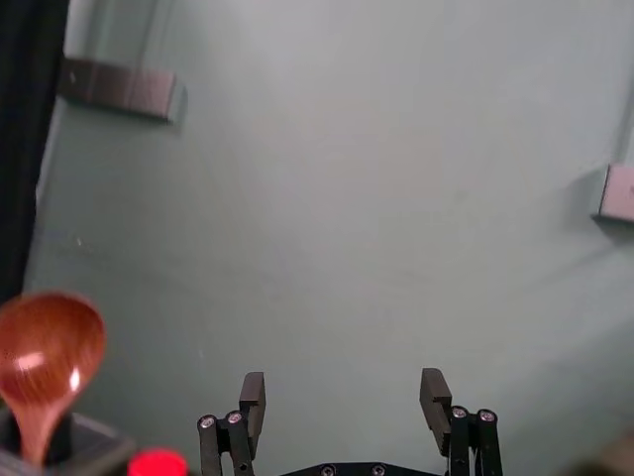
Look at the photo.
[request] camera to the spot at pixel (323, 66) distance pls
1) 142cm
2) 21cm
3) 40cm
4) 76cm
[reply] 4
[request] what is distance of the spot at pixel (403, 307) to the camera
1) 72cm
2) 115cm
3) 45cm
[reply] 1
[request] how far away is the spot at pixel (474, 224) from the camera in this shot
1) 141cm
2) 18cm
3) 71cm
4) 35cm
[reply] 3
